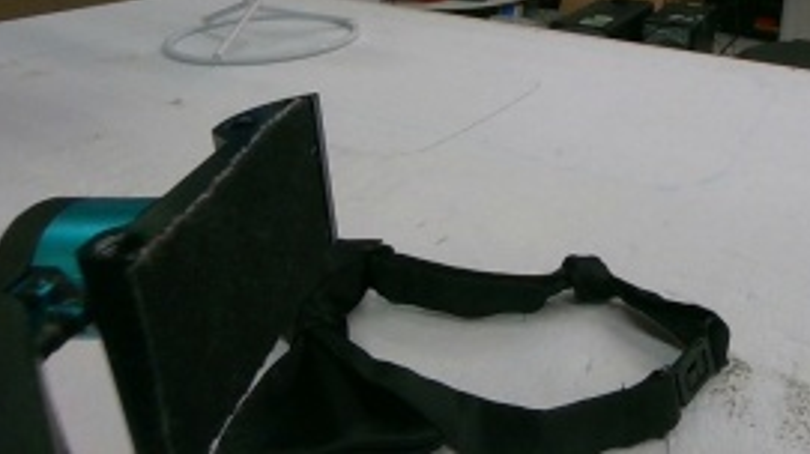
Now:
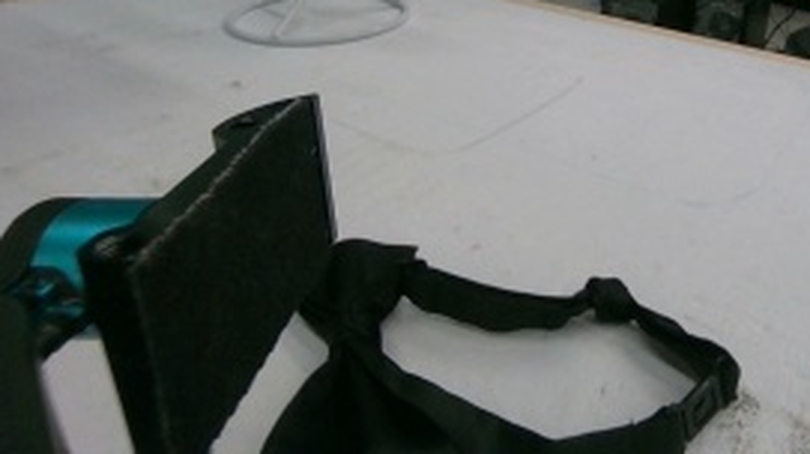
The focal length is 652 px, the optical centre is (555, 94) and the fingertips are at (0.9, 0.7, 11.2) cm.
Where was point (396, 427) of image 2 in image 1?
[369, 412]
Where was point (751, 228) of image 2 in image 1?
[724, 207]
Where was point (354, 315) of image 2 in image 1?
[317, 303]
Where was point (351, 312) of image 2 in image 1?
[314, 301]
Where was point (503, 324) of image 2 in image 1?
[478, 309]
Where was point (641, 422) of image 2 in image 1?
[633, 386]
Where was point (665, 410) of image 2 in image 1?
[657, 373]
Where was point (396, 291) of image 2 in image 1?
[361, 282]
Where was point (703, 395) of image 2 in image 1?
[695, 358]
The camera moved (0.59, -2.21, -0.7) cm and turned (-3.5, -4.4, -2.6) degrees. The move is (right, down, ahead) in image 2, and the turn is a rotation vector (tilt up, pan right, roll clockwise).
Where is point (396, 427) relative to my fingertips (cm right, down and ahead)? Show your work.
Same point in image 1: (369, 412)
Lens distortion: small
Corrected for the turn = (369, 412) rotated by (3.5, 4.4, 2.6) degrees = (414, 351)
Parallax in y = 351 - 427 = -76 px
Pixels from centre = 351 - 94 = 257 px
Depth = (focal length * move down - pixels from centre * move ahead) / parallax = (652 * (-2.21) - 257 * (-0.7)) / (-76) = (-1440.92 - (-179.9)) / (-76) = -1261.02 / (-76) = 16.6 cm
Right of the camera = (x - centre x) * depth / focal length = (396 - 555) * 16.6 / 652 = -4.0 cm
Down from the camera = (y - centre y) * depth / focal length = (427 - 94) * 16.6 / 652 = 8.5 cm
From the fingertips = (right, down, depth) - fingertips = (-4.0, 8.5, 16.6) - (0.9, 0.7, 11.2) = (-4.9, 7.8, 5.4) cm
Between the fingers? no
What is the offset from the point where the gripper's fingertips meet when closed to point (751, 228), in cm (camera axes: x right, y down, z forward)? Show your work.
Same point in image 1: (724, 207)
Lens distortion: small
Corrected for the turn = (724, 207) rotated by (3.5, 4.4, 2.6) degrees = (772, 177)
Parallax in y = 177 - 228 = -51 px
Pixels from centre = 177 - 94 = 83 px
Depth = (focal length * move down - pixels from centre * move ahead) / parallax = (652 * (-2.21) - 83 * (-0.7)) / (-51) = (-1440.92 - (-58.1)) / (-51) = -1382.82 / (-51) = 27.1 cm
Right of the camera = (x - centre x) * depth / focal length = (751 - 555) * 27.1 / 652 = 8.1 cm
Down from the camera = (y - centre y) * depth / focal length = (228 - 94) * 27.1 / 652 = 5.6 cm
From the fingertips = (right, down, depth) - fingertips = (8.1, 5.6, 27.1) - (0.9, 0.7, 11.2) = (7.2, 4.9, 15.9) cm
Between the fingers? no
